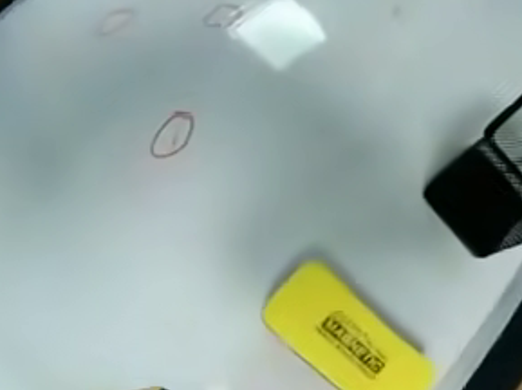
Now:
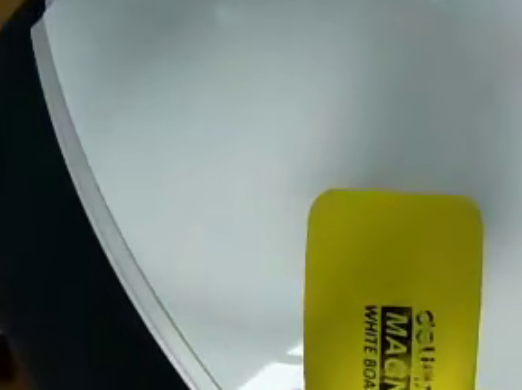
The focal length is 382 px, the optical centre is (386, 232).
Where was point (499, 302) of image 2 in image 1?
out of view
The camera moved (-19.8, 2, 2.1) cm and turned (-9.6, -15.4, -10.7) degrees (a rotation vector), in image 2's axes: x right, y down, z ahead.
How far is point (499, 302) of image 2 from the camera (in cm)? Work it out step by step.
Same point in image 1: out of view, so can't triangulate
Depth by eye ≈ 21.5 cm
